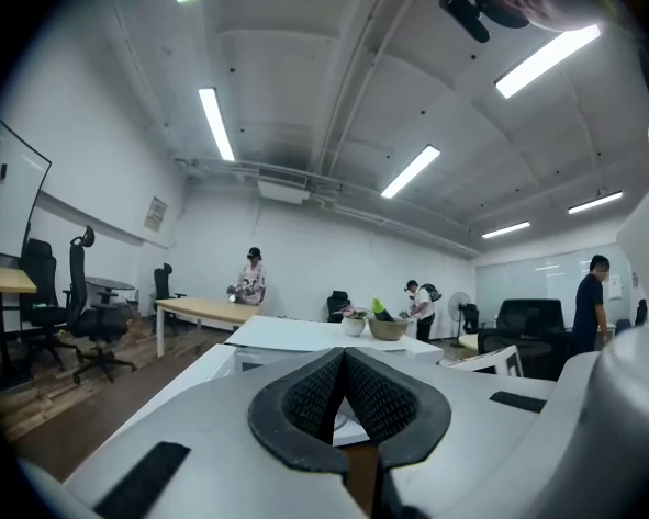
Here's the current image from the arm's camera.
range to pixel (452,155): 2.25 metres
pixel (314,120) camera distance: 2.14 metres
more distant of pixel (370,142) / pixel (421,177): pixel (421,177)
